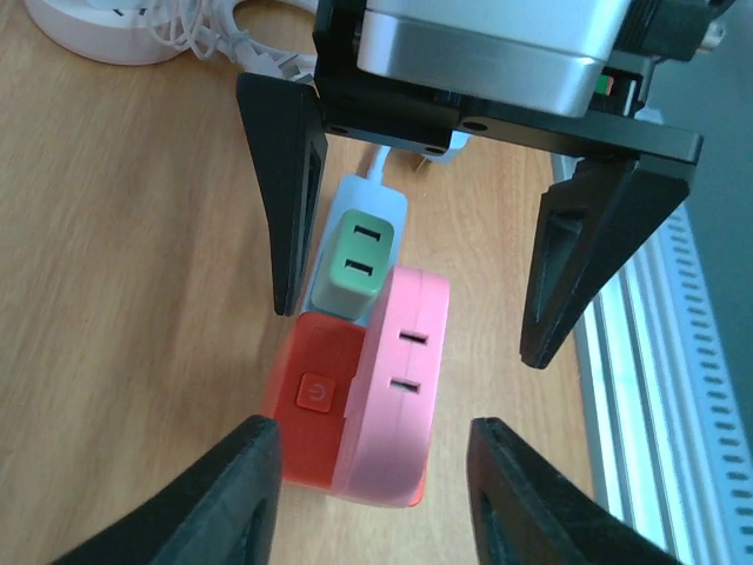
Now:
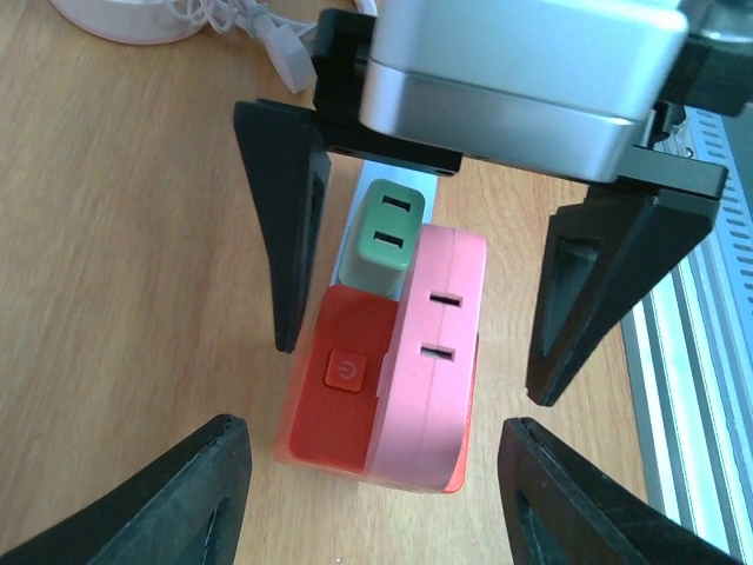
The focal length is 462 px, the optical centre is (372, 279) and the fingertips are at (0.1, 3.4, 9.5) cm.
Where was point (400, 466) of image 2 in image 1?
[370, 481]
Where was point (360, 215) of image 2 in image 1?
[332, 243]
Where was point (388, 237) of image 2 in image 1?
[359, 264]
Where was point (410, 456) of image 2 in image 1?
[379, 471]
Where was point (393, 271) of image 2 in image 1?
[363, 297]
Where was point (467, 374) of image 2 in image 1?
[431, 404]
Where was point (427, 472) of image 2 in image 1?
[394, 487]
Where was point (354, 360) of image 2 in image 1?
[324, 383]
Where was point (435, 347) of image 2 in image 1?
[404, 381]
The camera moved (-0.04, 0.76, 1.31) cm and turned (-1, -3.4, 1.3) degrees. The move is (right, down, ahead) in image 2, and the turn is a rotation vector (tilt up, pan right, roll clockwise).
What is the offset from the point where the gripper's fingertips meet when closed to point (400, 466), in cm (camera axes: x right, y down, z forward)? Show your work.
In image 1: (370, 481)
Lens distortion: small
Corrected for the turn = (370, 481) rotated by (1, 3.4, -1.3) degrees = (402, 472)
Shift in y = 472 - 466 = 6 px, too small to triangulate
Depth by eye: about 9.8 cm
Right of the camera = (x - centre x) * depth / focal length = (400 - 372) * 9.8 / 462 = 0.6 cm
Down from the camera = (y - centre y) * depth / focal length = (466 - 279) * 9.8 / 462 = 4.0 cm
Offset = (right, down, depth) - fingertips = (0.6, 4.0, 9.8) - (0.1, 3.4, 9.5) = (0.5, 0.6, 0.3) cm
Between the fingers? yes
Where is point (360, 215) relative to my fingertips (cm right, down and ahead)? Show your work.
In image 1: (332, 243)
Lens distortion: small
Corrected for the turn = (332, 243) rotated by (1, 3.4, -1.3) degrees = (359, 236)
Shift in y = 236 - 215 = 21 px
Pixels from centre = 236 - 279 = -43 px
Depth = (focal length * move down - pixels from centre * move ahead) / shift = (462 * 0.76 - (-43) * 1.31) / 21 = (351.12 - (-56.33)) / 21 = 407.45 / 21 = 19.4 cm
Right of the camera = (x - centre x) * depth / focal length = (360 - 372) * 19.4 / 462 = -0.5 cm
Down from the camera = (y - centre y) * depth / focal length = (215 - 279) * 19.4 / 462 = -2.7 cm
Offset = (right, down, depth) - fingertips = (-0.5, -2.7, 19.4) - (0.1, 3.4, 9.5) = (-0.6, -6.1, 9.9) cm
Between the fingers? no
